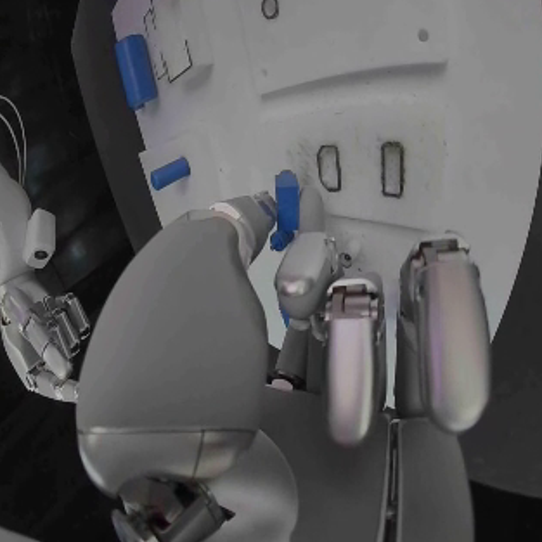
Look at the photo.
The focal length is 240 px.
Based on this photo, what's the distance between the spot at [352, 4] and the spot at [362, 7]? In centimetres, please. Approximately 0.5 centimetres
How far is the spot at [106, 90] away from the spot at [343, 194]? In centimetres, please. Approximately 40.7 centimetres
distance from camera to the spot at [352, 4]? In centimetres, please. Approximately 8.0 centimetres
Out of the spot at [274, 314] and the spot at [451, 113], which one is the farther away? The spot at [274, 314]
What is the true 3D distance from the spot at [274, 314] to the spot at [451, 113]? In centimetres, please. Approximately 21.1 centimetres
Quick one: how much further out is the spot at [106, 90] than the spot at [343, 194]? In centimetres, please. Approximately 15.7 centimetres
